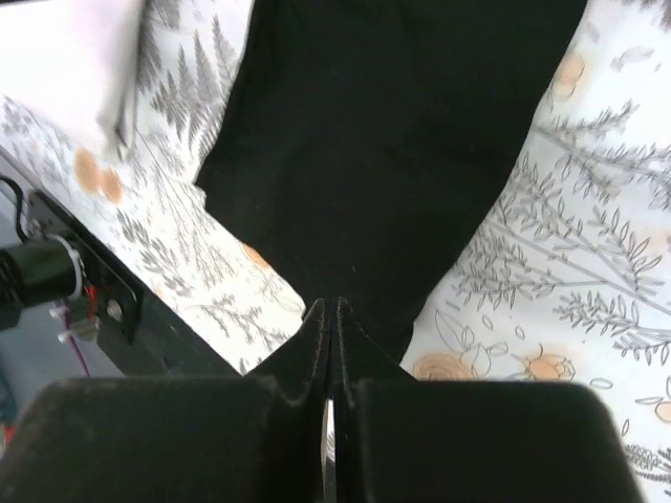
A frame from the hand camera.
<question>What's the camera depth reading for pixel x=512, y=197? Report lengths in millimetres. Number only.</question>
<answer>187</answer>
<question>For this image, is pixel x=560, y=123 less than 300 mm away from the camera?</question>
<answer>Yes</answer>
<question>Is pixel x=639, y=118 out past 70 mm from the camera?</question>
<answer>Yes</answer>
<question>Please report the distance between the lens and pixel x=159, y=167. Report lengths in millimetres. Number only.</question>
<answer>317</answer>
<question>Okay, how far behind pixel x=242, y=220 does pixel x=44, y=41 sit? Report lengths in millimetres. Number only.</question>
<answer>65</answer>
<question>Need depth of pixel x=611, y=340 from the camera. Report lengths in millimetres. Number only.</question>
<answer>178</answer>
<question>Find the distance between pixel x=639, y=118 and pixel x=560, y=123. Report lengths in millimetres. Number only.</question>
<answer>27</answer>
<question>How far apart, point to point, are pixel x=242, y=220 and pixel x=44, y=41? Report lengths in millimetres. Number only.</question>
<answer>248</answer>
